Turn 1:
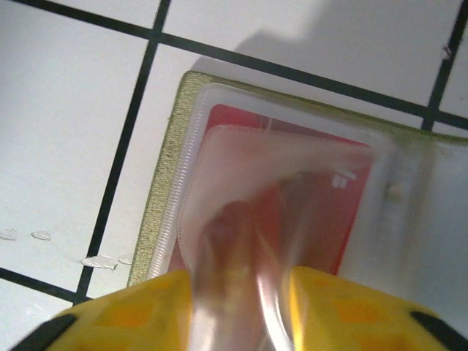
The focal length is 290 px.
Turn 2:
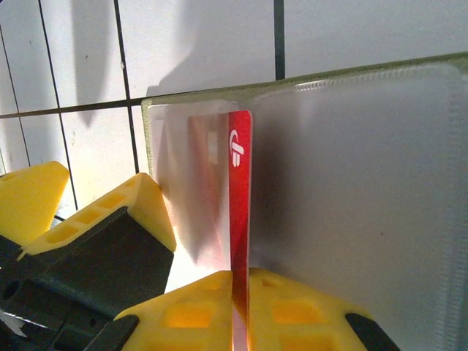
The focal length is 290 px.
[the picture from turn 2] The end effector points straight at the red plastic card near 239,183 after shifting 0 millimeters left and 35 millimeters up.
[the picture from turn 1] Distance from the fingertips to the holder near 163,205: 38 millimeters.
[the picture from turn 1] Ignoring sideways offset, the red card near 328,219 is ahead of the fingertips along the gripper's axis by 14 millimeters.
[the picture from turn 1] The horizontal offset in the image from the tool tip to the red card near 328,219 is 30 millimeters right.
